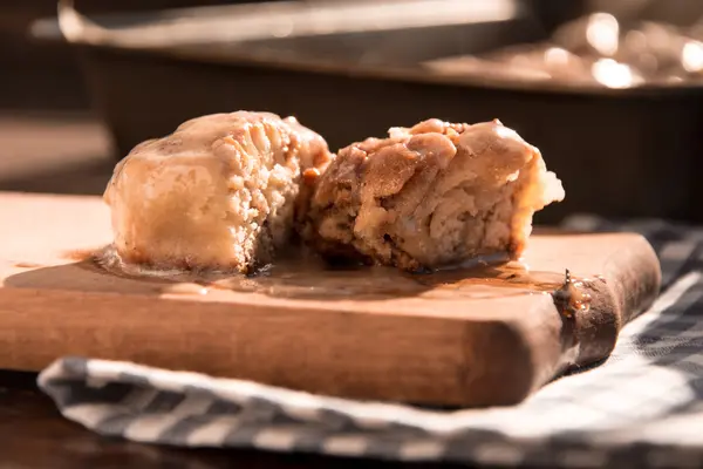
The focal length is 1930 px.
**In this picture, how far from the camera is the swirl of dough located at (432, 195)? Roughly is fine.**
About 23 inches

